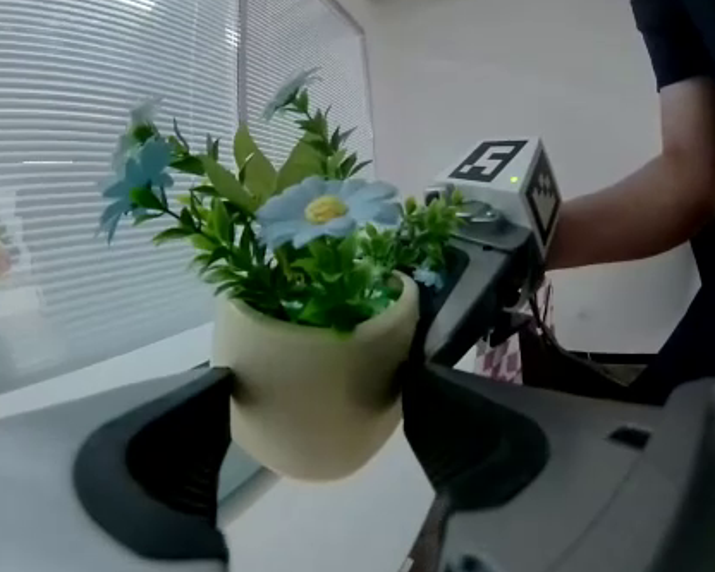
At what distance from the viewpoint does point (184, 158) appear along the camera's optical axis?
70 millimetres

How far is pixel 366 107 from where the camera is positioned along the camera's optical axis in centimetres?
136.0

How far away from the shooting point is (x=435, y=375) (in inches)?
2.97

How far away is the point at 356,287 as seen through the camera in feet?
0.264

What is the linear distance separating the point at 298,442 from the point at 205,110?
2.624 feet

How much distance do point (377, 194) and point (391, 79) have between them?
184.2cm

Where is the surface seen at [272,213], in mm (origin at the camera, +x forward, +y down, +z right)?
(71, -21, -25)

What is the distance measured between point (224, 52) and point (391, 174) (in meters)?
1.174

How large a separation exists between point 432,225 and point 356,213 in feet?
0.196

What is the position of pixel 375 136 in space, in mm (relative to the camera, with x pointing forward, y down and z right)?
(1475, -946, 137)

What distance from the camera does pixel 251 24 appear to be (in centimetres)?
56.5

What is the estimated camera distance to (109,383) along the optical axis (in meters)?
0.322

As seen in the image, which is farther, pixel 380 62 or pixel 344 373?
pixel 380 62

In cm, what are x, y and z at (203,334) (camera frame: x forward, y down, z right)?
(54.6, 12.4, -35.8)

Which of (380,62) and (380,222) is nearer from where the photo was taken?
(380,222)

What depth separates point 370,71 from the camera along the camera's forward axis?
1.369m

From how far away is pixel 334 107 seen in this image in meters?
1.056

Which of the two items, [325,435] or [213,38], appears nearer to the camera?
[325,435]

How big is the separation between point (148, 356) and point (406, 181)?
5.058 ft

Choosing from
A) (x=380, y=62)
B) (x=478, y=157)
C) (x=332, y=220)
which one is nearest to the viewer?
(x=332, y=220)

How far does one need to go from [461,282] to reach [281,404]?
10.6 cm

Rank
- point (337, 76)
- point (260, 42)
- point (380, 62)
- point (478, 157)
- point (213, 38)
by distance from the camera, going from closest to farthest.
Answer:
point (478, 157) < point (213, 38) < point (260, 42) < point (337, 76) < point (380, 62)

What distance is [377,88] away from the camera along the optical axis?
4.559 ft
